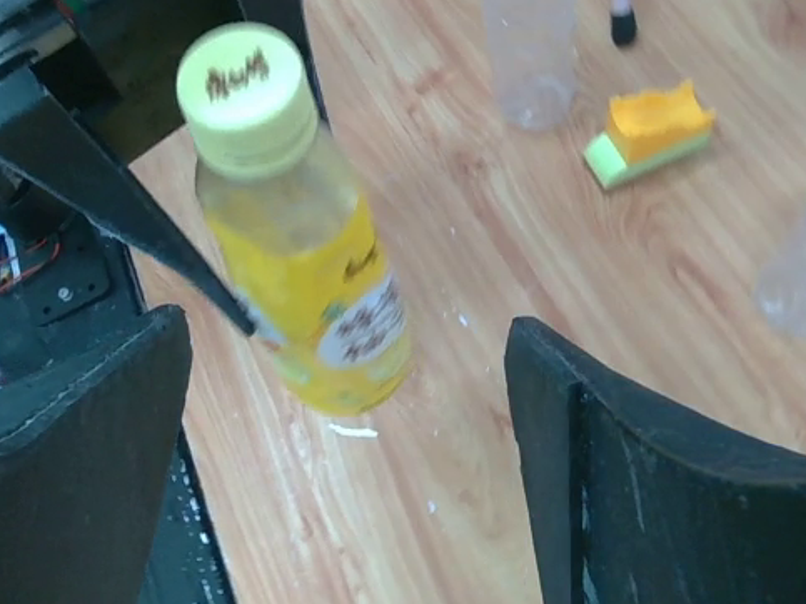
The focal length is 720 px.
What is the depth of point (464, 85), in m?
0.59
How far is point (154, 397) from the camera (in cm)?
12.7
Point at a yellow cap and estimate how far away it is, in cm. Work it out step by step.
Position in the image: (241, 85)
Opposite edges: (222, 28), (271, 175)
Span in the image = √((271 − 222)² + (175 − 28)²) = 155 px
Real span ≈ 3.5 cm
Depth = focal length × real span / span in the image = 720 × 3.5 / 155 = 16.3 cm
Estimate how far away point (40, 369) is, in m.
0.55
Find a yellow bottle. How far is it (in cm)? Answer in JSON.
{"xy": [274, 184], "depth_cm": 17.3}
